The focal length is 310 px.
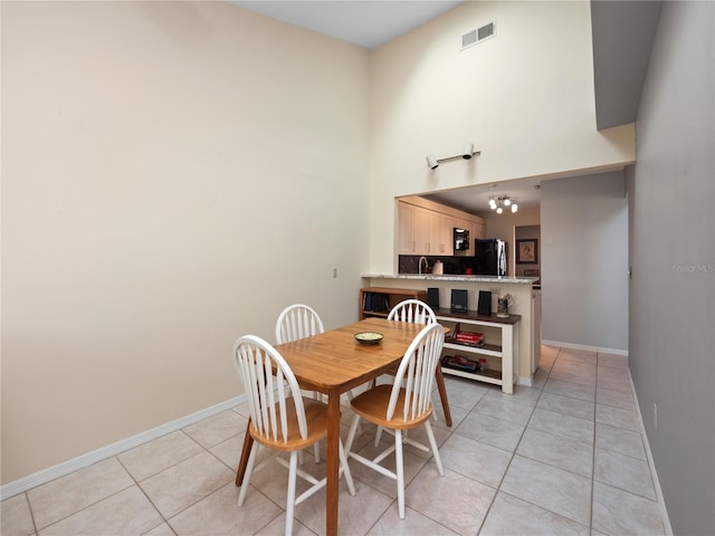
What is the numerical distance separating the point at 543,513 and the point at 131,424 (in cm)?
261

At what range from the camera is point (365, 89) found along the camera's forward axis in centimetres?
409

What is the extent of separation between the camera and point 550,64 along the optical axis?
2.86 metres

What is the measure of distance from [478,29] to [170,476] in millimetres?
4740

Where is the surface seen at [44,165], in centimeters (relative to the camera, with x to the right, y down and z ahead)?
(-187, -61, 182)

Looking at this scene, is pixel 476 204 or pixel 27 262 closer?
pixel 27 262

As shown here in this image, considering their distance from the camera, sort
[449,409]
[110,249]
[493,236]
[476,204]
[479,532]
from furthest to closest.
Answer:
1. [493,236]
2. [476,204]
3. [449,409]
4. [110,249]
5. [479,532]

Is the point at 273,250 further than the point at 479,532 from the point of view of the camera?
Yes

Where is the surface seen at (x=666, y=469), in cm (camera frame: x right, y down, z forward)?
(146, 95, 145)

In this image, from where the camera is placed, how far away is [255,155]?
284 cm

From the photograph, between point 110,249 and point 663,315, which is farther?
point 110,249

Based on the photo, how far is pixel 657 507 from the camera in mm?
1548

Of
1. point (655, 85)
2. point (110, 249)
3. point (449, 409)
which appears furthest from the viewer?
point (449, 409)

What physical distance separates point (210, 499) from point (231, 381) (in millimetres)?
1144

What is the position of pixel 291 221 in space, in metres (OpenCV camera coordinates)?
(-0.68, -0.48, 3.14)

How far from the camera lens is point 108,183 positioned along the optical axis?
204 centimetres

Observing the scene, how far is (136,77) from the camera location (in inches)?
85.0

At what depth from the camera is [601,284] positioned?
13.4 feet

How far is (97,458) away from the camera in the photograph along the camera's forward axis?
2018mm

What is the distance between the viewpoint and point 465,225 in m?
6.74

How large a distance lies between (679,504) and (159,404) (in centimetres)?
297

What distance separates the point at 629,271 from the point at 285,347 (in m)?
3.57

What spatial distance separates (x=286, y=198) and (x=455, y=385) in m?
2.57
